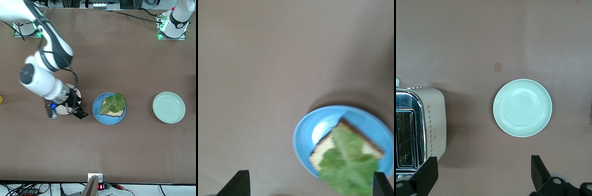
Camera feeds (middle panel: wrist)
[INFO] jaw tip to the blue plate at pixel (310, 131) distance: 25.2cm.
